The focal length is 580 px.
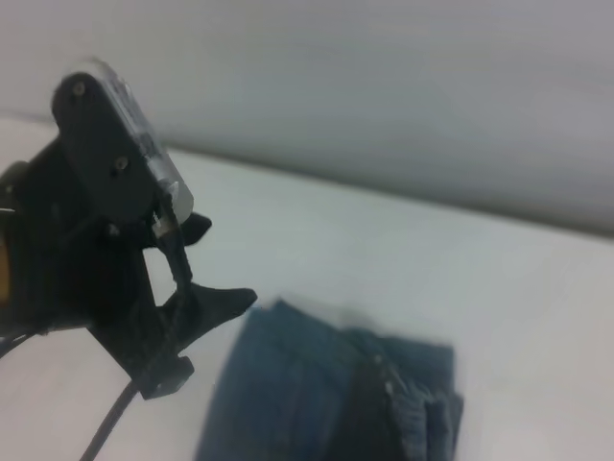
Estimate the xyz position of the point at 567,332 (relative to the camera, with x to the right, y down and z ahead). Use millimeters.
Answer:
(269, 98, 597)

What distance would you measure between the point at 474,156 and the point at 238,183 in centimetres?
31.1

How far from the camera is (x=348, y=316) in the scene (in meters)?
0.671

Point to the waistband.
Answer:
(422, 413)

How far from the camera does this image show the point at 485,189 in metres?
0.739

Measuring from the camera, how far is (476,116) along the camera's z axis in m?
0.644

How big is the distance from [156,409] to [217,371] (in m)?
0.084

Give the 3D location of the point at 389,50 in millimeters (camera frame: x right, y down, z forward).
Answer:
(91, -193, 611)

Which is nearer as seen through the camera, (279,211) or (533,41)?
(533,41)

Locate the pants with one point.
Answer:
(288,395)

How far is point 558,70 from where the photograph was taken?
1.839 ft

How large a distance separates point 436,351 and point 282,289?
197 millimetres

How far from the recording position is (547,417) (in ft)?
1.867

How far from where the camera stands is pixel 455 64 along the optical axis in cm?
59.7

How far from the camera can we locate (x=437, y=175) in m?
0.748

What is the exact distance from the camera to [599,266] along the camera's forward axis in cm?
61.8

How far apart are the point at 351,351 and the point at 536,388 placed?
18.8 cm
